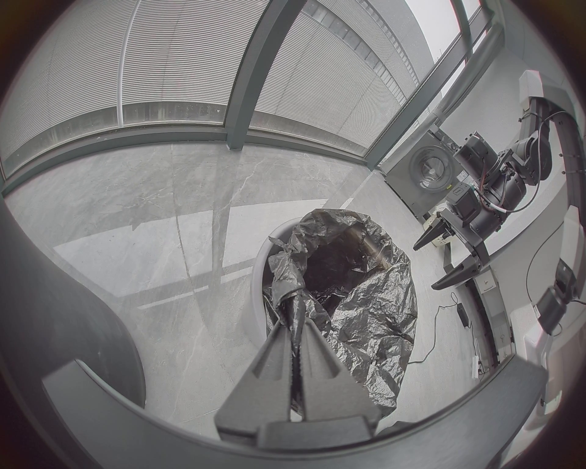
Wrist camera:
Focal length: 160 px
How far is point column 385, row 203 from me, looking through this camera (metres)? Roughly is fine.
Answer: 1.15 metres.
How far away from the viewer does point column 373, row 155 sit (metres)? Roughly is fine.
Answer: 1.48 metres.
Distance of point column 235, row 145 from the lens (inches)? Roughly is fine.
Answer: 27 inches.
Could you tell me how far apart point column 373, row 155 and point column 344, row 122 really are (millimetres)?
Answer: 638 millimetres.
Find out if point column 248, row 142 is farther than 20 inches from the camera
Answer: Yes.
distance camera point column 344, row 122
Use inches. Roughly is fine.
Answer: 41 inches.
